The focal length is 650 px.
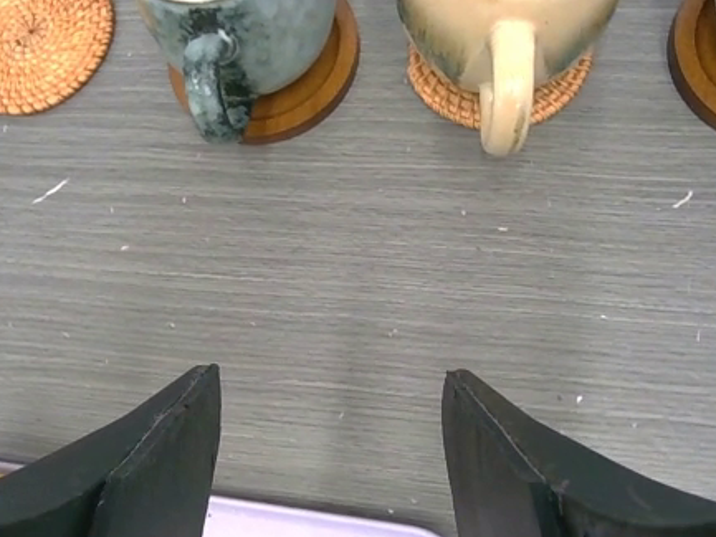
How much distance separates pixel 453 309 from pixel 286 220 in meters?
0.100

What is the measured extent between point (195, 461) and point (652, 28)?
13.25 inches

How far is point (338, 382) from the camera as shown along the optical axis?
1.052 ft

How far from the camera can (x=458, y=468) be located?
0.128 meters

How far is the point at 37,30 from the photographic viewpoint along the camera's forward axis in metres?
0.398

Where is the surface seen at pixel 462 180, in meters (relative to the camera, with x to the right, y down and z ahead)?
(0.054, -0.045, 0.342)

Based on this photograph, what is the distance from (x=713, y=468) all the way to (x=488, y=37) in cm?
21.3

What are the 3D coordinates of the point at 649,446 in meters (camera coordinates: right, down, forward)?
(0.132, 0.081, 0.294)

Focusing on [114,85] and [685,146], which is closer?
[685,146]

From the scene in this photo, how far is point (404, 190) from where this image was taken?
34.4 cm

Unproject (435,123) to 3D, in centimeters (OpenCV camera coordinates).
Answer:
(4.1, -7.7, 35.3)

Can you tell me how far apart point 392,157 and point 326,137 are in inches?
1.52

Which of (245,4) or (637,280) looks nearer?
(245,4)

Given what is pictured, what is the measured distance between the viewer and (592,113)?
343 millimetres

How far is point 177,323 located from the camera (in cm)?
34.0

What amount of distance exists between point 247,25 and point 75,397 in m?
0.208

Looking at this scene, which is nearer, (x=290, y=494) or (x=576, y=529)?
(x=576, y=529)

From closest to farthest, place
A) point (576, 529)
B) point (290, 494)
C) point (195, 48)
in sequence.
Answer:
point (576, 529)
point (195, 48)
point (290, 494)

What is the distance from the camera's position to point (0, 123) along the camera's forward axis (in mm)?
391

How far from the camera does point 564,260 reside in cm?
32.3

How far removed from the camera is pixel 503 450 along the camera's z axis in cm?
9.5

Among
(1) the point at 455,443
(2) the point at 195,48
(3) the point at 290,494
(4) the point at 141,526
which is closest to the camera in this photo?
(4) the point at 141,526

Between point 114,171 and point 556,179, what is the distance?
243mm
